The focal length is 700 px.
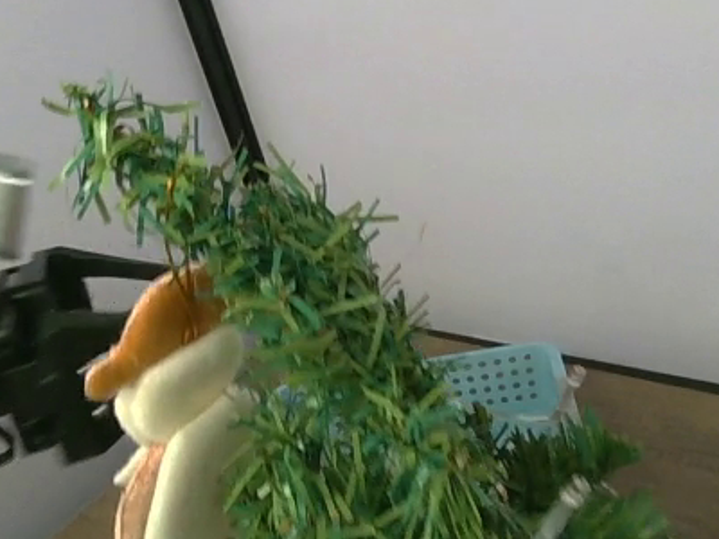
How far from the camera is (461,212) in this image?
0.828 m

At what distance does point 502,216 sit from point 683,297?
201 millimetres

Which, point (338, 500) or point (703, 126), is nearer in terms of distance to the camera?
point (338, 500)

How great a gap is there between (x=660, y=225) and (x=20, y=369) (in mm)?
595

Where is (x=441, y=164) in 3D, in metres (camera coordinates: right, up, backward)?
(0.090, 0.116, -0.811)

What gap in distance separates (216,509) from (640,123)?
0.564 m

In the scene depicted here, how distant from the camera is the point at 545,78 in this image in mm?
687

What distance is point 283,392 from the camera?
0.695ft

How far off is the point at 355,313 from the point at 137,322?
62mm

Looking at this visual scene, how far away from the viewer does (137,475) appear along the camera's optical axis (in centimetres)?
21.0

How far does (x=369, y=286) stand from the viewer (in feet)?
0.627

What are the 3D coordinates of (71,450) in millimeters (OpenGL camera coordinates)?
(-127, -79, -293)

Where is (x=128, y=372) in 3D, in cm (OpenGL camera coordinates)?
(-6.7, -3.0, -19.7)

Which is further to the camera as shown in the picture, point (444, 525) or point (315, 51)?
point (315, 51)

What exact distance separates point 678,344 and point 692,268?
0.093 metres

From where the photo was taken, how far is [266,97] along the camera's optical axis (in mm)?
923

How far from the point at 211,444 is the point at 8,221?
6.11 inches

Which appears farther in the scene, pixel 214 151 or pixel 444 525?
pixel 214 151

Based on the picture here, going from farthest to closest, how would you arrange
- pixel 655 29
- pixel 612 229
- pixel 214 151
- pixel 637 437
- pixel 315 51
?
pixel 214 151 → pixel 315 51 → pixel 612 229 → pixel 637 437 → pixel 655 29

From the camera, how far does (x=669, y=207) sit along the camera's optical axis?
67.8 centimetres

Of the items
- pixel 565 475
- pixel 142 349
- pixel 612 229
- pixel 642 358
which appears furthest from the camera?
pixel 642 358

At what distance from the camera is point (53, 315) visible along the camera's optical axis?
28.6cm

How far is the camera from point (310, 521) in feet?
0.587
